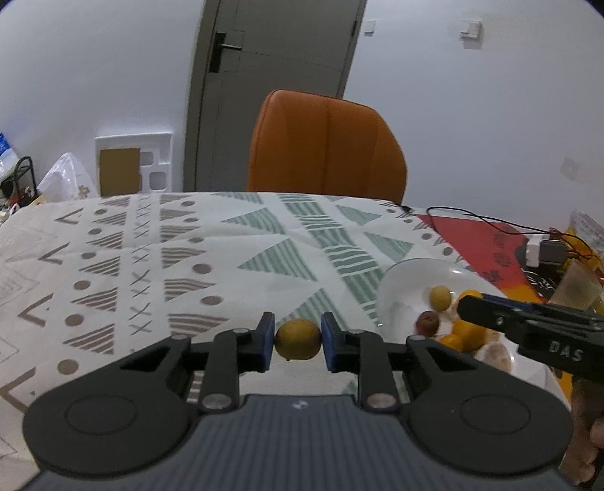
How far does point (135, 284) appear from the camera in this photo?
0.228 m

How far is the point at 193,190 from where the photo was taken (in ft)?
5.169

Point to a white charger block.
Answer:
[533,250]

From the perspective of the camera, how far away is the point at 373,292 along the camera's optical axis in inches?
11.54

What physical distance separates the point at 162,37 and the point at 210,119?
56.7 centimetres

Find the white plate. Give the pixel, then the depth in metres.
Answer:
(400, 279), 0.270 metres

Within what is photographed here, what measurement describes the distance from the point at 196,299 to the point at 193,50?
57.71 inches

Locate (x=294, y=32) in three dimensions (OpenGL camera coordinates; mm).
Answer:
(-28, 1219, -1211)

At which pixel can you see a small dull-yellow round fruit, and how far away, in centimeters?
[297, 339], 12.6 centimeters

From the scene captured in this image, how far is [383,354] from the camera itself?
84 mm

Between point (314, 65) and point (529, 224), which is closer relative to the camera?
point (529, 224)

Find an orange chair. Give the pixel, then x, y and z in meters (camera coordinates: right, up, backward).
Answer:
[325,147], at (0.068, 0.280, -0.714)

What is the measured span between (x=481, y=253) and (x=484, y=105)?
0.655 m

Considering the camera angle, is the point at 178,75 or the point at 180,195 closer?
the point at 180,195

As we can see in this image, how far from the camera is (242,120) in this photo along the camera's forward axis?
1.443 metres

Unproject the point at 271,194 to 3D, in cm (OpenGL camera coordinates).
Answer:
(-4.4, 9.2, -44.2)

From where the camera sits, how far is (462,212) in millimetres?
623

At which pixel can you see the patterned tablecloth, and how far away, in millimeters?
(159, 257), 265 millimeters

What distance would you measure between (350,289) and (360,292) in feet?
0.037

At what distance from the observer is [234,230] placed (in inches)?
13.01

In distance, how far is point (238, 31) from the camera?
3.671 ft
